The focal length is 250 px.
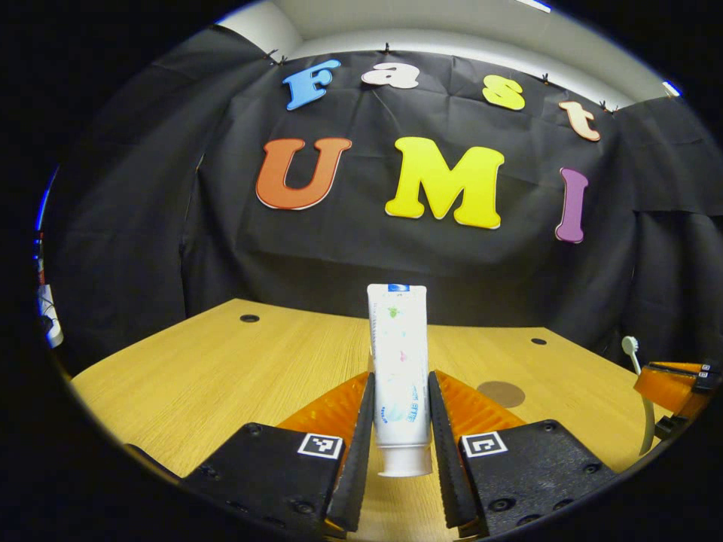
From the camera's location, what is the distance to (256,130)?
73.7cm

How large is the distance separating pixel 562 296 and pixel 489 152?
671 mm

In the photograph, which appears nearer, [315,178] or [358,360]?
[358,360]

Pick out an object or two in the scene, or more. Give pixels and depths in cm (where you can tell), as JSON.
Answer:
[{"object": "wooden desktop", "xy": [225, 376], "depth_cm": 32.4}, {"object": "round brown coaster", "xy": [501, 392], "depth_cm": 33.2}, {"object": "toothbrush", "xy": [630, 348]}, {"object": "white toothpaste tube", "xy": [400, 354], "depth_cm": 13.3}]

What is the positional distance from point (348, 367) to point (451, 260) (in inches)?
18.51

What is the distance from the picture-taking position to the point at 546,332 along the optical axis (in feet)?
2.166

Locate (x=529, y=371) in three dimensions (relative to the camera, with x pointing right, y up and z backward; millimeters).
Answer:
(368, -262, -399)

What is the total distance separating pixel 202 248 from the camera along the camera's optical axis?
77.1 centimetres

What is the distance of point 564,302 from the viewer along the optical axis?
67.7 centimetres

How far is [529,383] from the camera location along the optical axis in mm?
349

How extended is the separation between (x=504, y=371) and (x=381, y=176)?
706 mm

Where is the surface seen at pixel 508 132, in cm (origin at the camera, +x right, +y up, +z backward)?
(50.7, 59.0, -61.9)

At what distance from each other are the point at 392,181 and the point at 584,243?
0.778 metres

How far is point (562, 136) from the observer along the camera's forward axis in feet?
1.853

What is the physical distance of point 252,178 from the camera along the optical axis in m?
0.754

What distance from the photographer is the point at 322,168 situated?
2.408 ft

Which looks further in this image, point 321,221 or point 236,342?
point 321,221

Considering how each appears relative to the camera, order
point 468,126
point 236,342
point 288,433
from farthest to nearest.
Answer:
point 468,126 > point 236,342 > point 288,433
